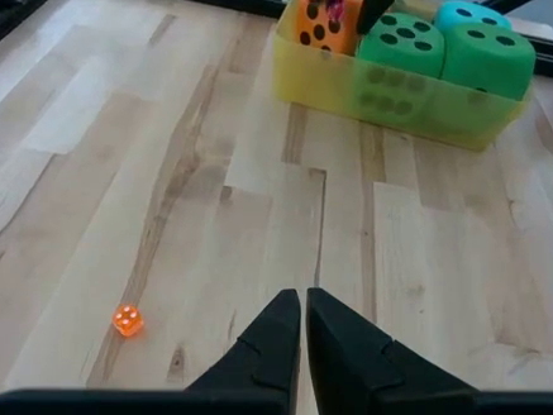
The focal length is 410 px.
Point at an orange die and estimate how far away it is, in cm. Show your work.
Pixel: (327, 33)
Edges: (296, 27), (354, 27)
Size in the image = 354 - 296 = 58 px
Actual size ≈ 5.8 cm
Depth = focal length × actual size / size in the image = 410 × 5.8 / 58 = 41.0 cm
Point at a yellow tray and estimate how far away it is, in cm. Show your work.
Pixel: (403, 100)
Edges: (273, 43), (493, 137)
Size in the image = √((493 - 273)² + (137 - 43)²) = 239 px
Actual size ≈ 24.0 cm
Depth = focal length × actual size / size in the image = 410 × 24.0 / 239 = 41.2 cm
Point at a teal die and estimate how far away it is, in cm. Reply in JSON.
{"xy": [449, 19], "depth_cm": 42.3}
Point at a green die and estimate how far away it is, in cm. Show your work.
Pixel: (403, 43)
Edges: (369, 33), (444, 52)
Size in the image = √((444 - 369)² + (52 - 33)²) = 77 px
Actual size ≈ 7.2 cm
Depth = focal length × actual size / size in the image = 410 × 7.2 / 77 = 38.3 cm
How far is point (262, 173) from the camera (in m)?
0.365
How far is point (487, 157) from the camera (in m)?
0.427
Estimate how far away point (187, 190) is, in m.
0.341
